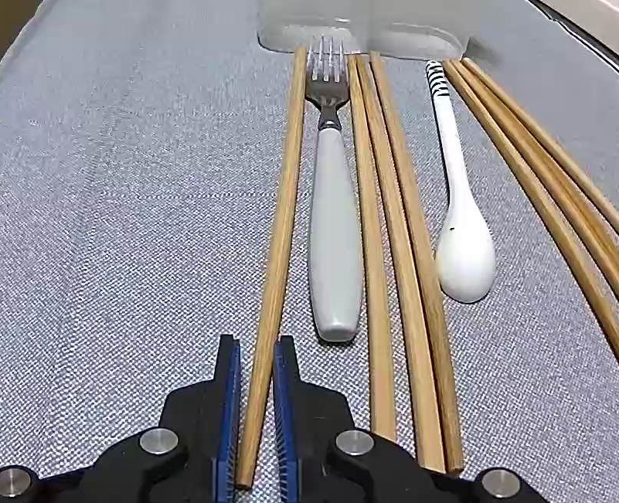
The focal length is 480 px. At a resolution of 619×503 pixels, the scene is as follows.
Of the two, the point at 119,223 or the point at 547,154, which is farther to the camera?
the point at 547,154

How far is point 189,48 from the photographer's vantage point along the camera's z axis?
26.8cm

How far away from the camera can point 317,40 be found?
0.893ft

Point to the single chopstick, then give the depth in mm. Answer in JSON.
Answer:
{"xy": [276, 254], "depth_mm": 158}

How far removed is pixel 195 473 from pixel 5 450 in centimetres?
6.9

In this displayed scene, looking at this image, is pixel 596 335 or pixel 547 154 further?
pixel 547 154

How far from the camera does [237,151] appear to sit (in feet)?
0.650

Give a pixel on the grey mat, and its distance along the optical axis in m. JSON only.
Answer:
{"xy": [102, 191], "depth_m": 0.171}

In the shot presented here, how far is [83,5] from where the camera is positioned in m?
0.323

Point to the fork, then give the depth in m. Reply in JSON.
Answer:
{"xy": [335, 222], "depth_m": 0.161}

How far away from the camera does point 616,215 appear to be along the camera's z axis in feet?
0.628

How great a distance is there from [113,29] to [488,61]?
267 mm

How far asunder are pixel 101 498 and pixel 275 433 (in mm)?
62

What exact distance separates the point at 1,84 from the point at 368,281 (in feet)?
0.814

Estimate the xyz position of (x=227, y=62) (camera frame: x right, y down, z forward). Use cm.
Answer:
(-4.6, -11.0, 25.6)

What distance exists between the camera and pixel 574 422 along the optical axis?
126 millimetres

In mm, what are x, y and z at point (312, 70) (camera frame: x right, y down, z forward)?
(3, -102, 254)

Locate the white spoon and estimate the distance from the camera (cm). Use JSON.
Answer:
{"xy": [460, 208], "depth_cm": 17.1}

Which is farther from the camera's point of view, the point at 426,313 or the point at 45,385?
the point at 426,313

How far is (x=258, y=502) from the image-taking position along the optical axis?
10.4 cm

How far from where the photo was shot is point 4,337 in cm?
12.3
